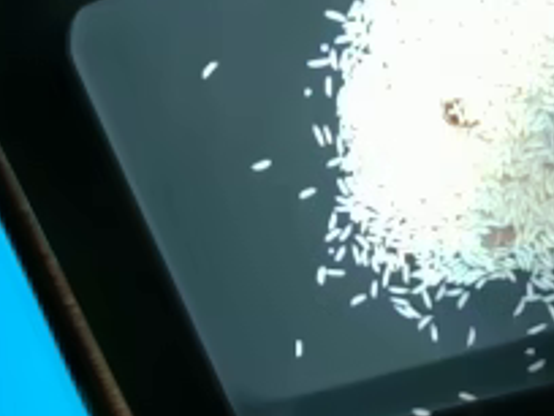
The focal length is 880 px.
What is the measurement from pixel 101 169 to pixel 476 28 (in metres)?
0.13

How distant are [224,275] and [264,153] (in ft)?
0.15

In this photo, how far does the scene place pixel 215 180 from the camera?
29.6cm

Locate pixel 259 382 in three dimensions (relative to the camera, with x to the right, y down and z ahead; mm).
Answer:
(-5, 62, 314)

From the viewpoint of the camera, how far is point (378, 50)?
10.51 inches

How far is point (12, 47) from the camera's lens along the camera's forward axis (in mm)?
288

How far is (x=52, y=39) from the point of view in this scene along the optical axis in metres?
0.29

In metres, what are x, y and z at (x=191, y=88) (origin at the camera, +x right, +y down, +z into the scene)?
(-0.026, -0.037, 0.290)

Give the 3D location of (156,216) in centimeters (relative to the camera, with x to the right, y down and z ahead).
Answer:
(-4.0, 0.3, 30.7)

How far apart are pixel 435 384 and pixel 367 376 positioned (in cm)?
2.4

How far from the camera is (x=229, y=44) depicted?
0.925 ft

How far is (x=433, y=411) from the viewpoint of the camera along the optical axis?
29.7 centimetres

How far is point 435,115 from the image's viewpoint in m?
0.27

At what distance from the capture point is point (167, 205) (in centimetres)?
30.5

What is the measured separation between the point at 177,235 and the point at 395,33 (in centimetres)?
10.1

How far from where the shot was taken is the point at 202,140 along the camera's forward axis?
294 mm
